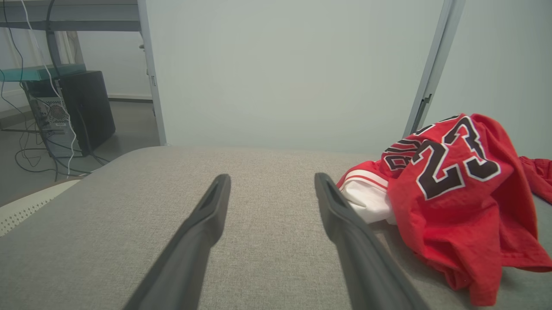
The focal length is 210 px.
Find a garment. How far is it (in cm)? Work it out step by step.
Pixel: (449, 171)
Edges: (408, 136), (497, 289)
Size in the image = √((497 − 408)² + (289 − 136)²) = 177 px
Real size ≈ 18.0 cm
Distance from the camera = focal length × real size / size in the image = 210 × 18.0 / 177 = 21.4 cm
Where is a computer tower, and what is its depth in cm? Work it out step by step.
Pixel: (81, 86)
Edges: (61, 76), (81, 156)
Size in the image = √((81 − 61)² + (156 − 76)²) = 82 px
Real size ≈ 45.1 cm
Distance from the camera = focal length × real size / size in the image = 210 × 45.1 / 82 = 115.5 cm
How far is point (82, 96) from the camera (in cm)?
120.9
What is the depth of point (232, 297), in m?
0.207
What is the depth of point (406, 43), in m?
0.689
